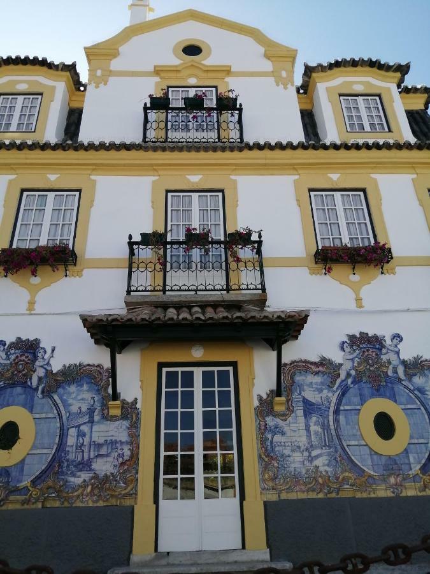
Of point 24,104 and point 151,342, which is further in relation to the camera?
point 24,104

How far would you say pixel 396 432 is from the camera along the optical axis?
6590 millimetres

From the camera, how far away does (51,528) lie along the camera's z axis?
582cm

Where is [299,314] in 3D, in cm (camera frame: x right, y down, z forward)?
(123, 40, 626)

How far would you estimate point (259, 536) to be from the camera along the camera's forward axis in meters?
5.92

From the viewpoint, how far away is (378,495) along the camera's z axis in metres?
6.21

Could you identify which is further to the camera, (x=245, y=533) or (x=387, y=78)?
(x=387, y=78)

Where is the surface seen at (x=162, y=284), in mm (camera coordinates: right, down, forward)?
(-913, -39, 7555)

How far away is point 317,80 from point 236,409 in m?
8.13

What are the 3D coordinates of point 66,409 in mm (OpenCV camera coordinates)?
(-2254, 1862, 6562)

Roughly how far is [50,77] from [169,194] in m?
4.72

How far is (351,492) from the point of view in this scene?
6.21 m

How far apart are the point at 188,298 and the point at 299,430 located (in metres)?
2.73

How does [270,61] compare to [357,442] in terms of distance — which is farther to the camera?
[270,61]

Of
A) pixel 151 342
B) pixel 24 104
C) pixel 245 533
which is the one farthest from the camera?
pixel 24 104

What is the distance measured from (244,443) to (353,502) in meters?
1.72

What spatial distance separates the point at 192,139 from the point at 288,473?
22.1 feet

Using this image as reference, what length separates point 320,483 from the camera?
20.4ft

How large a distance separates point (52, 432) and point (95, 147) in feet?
17.7

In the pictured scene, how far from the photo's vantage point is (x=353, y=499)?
20.2 feet

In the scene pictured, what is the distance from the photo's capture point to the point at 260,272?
24.7 ft

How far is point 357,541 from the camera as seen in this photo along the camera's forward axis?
19.3ft

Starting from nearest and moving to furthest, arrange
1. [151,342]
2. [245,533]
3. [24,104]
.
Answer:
[245,533]
[151,342]
[24,104]
